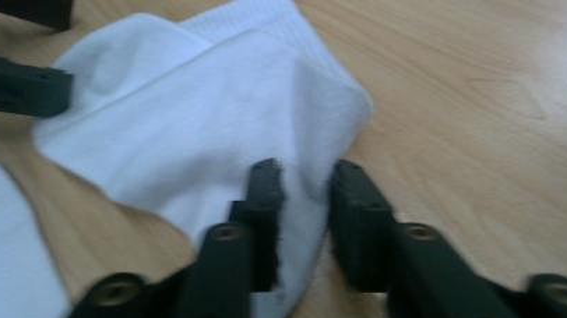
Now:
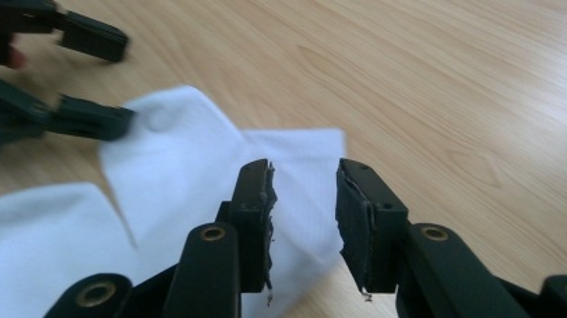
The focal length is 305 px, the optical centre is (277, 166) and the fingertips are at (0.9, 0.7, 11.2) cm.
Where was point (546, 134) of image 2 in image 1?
out of view
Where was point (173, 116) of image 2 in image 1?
[125, 58]
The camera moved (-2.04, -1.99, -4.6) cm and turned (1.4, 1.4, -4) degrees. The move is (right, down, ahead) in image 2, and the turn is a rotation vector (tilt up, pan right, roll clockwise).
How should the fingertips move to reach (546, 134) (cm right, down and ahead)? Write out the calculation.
In image 1: out of view, so can't triangulate
Depth ≈ 17.9 cm
Right of the camera ≈ 16.0 cm
Down from the camera ≈ -1.9 cm
From the fingertips = (right, down, depth) − fingertips = (16.0, -1.9, 17.9) − (0.9, 0.7, 11.2) = (15.1, -2.6, 6.7) cm
Between the fingers? no
